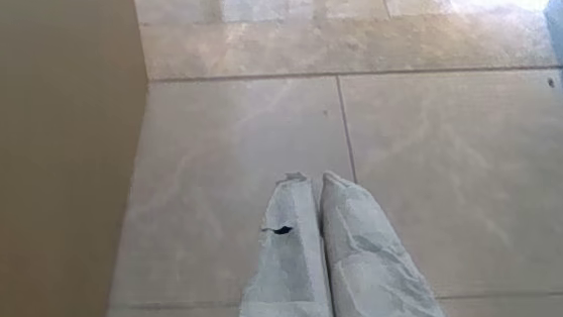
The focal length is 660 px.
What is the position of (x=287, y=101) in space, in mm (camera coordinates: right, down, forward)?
(9, -112, 1376)

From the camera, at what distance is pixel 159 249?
105.2 cm

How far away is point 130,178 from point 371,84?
1.811ft

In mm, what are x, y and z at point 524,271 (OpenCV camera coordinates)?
(371, 175, 1013)

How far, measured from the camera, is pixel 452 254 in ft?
3.403

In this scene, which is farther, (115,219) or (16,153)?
(115,219)

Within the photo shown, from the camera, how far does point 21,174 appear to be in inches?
25.48

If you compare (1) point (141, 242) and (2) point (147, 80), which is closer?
(1) point (141, 242)

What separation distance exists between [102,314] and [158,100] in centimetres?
57.4

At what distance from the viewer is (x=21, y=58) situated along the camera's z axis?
0.670 metres

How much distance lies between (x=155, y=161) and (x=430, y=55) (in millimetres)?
672

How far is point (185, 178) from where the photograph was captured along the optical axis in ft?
3.899

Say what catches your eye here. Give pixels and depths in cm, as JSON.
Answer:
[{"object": "floor tiles", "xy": [521, 190], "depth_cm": 115.7}]

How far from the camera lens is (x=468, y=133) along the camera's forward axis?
128.3 centimetres

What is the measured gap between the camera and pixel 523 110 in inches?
52.81

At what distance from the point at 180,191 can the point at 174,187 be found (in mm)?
17

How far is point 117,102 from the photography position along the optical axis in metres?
1.106

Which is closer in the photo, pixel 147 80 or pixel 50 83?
pixel 50 83
